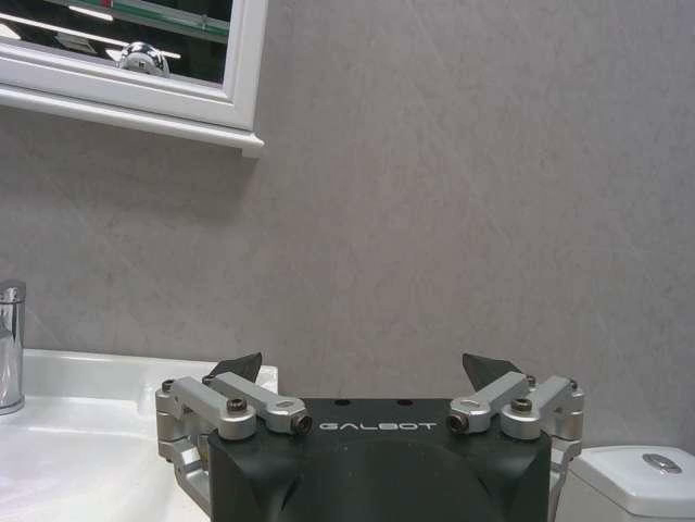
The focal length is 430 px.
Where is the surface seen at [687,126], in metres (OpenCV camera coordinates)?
(0.695, -0.277, 0.844)

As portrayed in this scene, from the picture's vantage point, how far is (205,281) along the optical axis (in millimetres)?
719

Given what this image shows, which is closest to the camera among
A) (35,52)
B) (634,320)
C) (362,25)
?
(35,52)

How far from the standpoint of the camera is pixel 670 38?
80.7 centimetres

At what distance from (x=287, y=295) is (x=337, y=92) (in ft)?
1.15

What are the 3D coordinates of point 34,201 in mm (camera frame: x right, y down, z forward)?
(-475, -97, 649)

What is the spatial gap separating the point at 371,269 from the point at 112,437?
0.48 metres

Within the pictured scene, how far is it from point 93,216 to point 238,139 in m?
0.28

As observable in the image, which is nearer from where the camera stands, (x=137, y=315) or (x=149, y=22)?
(x=149, y=22)

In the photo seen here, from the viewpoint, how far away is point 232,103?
571mm

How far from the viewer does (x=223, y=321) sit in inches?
29.11

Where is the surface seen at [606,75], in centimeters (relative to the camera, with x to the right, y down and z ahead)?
(49.9, -35.6, 79.1)

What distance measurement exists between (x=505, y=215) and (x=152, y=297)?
2.109 ft

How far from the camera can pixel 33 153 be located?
2.102 feet

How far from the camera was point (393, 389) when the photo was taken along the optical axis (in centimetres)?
80.7

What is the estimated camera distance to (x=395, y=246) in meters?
0.76

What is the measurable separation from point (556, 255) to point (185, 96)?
0.71 meters

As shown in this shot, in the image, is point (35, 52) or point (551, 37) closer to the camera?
point (35, 52)

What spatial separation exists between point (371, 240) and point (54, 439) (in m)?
0.56

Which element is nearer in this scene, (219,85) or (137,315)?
(219,85)

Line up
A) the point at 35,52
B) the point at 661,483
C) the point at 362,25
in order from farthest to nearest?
the point at 661,483, the point at 362,25, the point at 35,52

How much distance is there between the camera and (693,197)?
0.87 meters

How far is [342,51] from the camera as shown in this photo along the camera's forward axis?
687 millimetres
